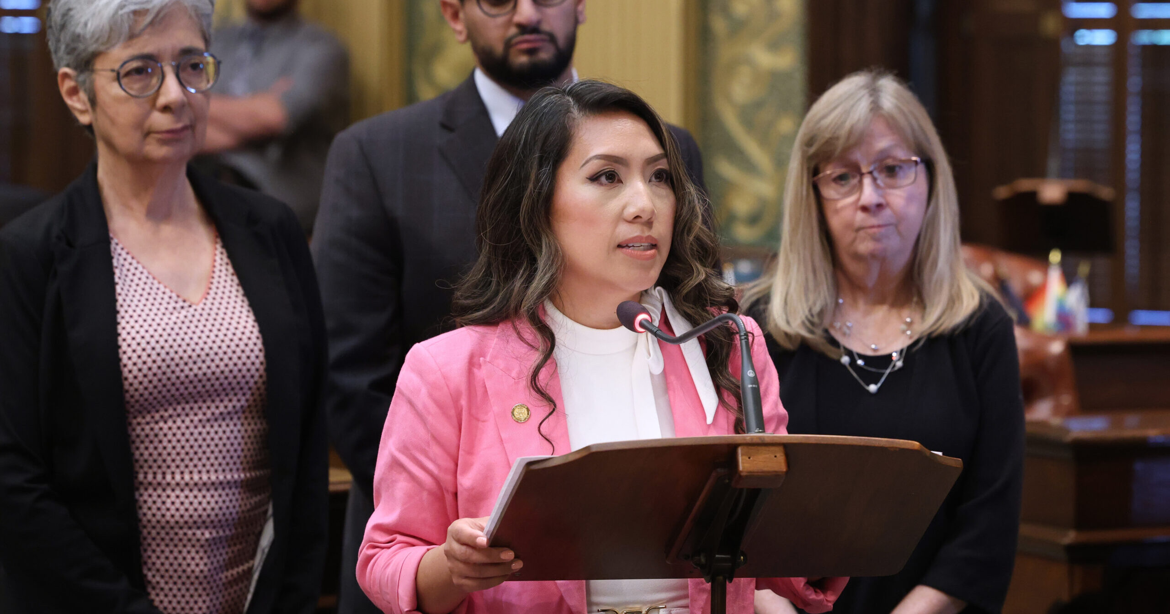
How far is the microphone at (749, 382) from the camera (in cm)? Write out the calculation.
Edges: (618, 304), (765, 432)
Real size parallel to the image plane ~ 16.9 cm
Apparent size = sqrt((765 - 618)**2 + (432 - 304)**2) = 195 px
Focal length ~ 4610 px
Depth = focal length * real size / apparent size = 4610 * 16.9 / 195 = 399.5 cm
